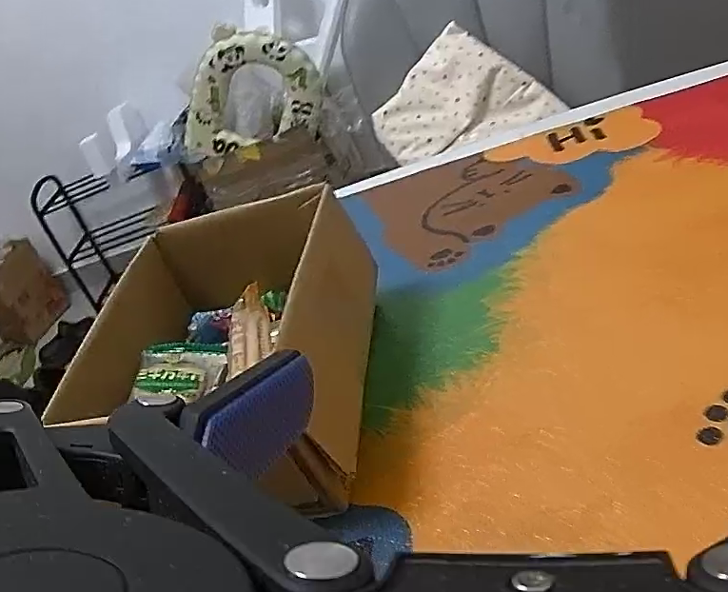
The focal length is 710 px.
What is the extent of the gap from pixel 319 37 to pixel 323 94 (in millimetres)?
180

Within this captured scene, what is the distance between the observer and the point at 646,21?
6.090 feet

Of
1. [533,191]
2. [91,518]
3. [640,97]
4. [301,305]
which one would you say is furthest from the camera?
[640,97]

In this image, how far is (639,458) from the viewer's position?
319 mm

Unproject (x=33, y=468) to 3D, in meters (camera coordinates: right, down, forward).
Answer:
(-0.041, 0.022, 0.078)

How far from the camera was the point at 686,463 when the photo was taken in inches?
11.95

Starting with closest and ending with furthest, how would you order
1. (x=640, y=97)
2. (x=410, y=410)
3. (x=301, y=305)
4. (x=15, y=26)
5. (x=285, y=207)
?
(x=301, y=305) < (x=410, y=410) < (x=285, y=207) < (x=640, y=97) < (x=15, y=26)

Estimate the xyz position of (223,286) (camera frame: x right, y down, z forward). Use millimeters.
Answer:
(-107, -5, 530)

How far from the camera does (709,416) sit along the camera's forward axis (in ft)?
1.042

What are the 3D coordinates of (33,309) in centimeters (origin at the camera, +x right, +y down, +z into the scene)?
(-125.2, 9.2, 247.4)

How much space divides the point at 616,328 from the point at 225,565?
37.0 cm

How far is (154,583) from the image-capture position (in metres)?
0.059

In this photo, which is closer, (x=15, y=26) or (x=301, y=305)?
(x=301, y=305)

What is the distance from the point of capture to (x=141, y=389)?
422 millimetres

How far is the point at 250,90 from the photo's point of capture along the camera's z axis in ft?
5.973

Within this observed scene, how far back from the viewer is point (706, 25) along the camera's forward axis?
1.837 m

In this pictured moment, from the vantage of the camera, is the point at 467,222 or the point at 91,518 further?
the point at 467,222

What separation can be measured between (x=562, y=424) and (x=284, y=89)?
1.577m

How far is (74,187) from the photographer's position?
232.1 cm

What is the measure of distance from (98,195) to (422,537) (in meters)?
2.278

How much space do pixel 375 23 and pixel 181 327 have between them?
78.4cm

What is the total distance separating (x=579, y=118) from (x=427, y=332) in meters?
0.294

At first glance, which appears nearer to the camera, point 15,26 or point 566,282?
point 566,282
